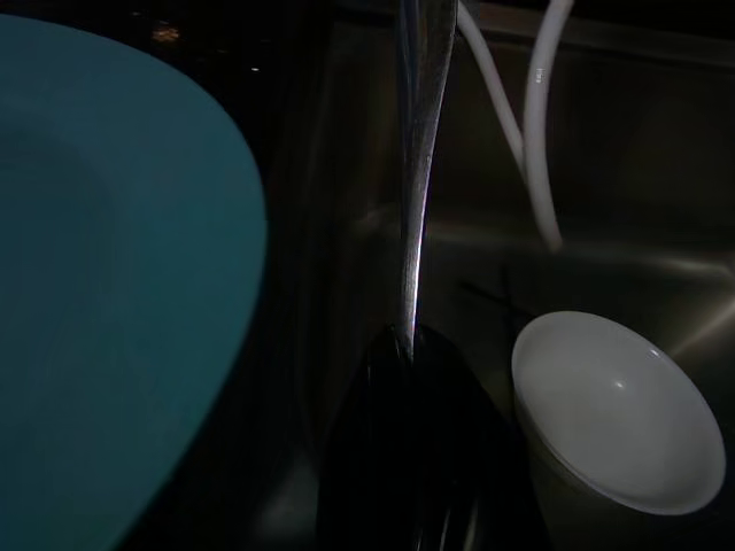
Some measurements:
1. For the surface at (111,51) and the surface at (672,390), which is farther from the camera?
surface at (672,390)
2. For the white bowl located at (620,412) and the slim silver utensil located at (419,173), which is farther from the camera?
white bowl
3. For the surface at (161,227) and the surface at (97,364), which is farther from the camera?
surface at (161,227)
